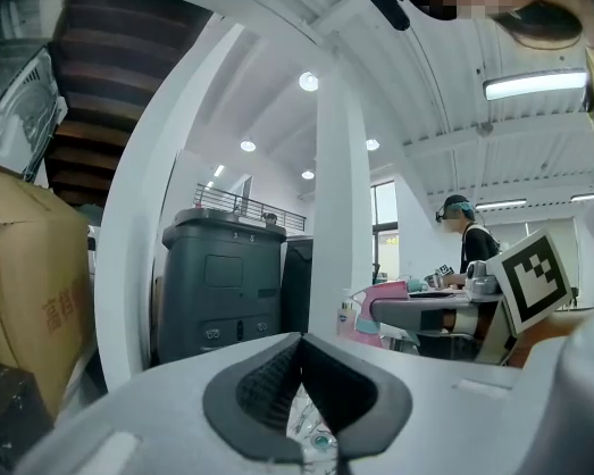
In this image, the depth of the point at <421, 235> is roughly 4.62 m.
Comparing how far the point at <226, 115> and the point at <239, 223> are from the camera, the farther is the point at <226, 115>.
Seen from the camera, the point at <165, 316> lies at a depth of 0.55 m.
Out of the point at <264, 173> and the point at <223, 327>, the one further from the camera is the point at <264, 173>.
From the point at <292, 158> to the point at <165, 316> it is 6.75 m.
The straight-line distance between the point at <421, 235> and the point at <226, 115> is 6.99 m.
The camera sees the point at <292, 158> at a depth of 6.39 m.
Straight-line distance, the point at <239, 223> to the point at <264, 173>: 6.32 m.
